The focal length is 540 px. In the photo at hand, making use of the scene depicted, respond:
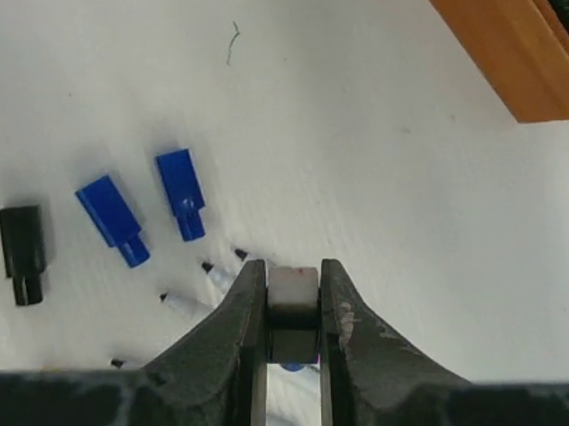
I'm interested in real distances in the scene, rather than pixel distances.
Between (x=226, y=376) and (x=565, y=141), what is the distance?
9.90 inches

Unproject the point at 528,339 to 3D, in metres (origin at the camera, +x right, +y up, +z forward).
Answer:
(0.123, -0.064, 0.267)

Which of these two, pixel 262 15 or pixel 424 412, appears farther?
pixel 262 15

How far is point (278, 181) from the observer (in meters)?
0.218

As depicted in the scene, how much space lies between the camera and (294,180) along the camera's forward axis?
221 mm

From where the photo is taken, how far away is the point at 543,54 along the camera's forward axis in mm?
211

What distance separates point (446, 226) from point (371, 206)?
4.0 cm

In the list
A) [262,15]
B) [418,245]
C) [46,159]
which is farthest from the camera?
[418,245]

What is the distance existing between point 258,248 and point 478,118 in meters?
0.121

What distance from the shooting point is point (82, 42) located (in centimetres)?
19.1

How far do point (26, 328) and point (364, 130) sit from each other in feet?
0.493

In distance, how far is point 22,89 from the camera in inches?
7.31

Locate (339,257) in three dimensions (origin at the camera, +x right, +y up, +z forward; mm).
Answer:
(24, -19, 230)

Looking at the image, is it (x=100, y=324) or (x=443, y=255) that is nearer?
(x=100, y=324)

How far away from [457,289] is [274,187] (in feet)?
0.335

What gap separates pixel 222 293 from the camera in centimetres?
21.3

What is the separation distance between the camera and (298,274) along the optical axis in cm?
12.6

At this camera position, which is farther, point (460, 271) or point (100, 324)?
point (460, 271)

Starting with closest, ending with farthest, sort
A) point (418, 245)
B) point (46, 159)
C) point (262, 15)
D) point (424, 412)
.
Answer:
point (424, 412) → point (46, 159) → point (262, 15) → point (418, 245)

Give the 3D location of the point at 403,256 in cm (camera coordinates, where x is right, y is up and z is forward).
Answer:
(5.3, -1.9, 24.0)

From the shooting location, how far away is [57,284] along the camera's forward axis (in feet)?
0.635

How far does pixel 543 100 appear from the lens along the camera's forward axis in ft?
0.757

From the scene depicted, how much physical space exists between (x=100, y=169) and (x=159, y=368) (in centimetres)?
13.1
